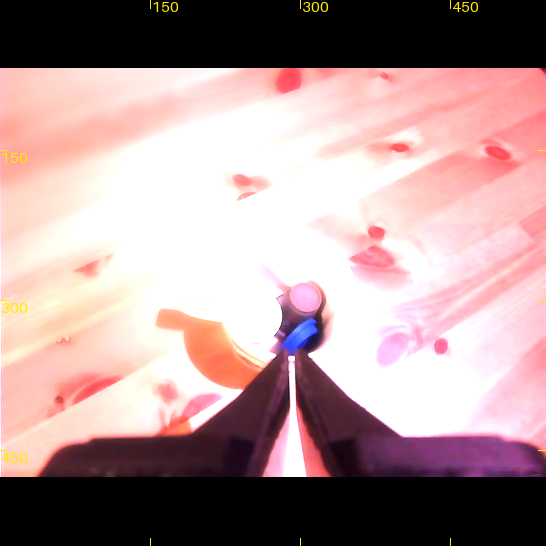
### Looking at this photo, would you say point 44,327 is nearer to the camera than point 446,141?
yes

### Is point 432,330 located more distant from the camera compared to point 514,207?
no

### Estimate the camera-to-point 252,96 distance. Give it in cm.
39.1

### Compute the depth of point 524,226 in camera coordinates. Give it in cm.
36.9

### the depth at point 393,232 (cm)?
34.7

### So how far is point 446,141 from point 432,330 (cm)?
21.0

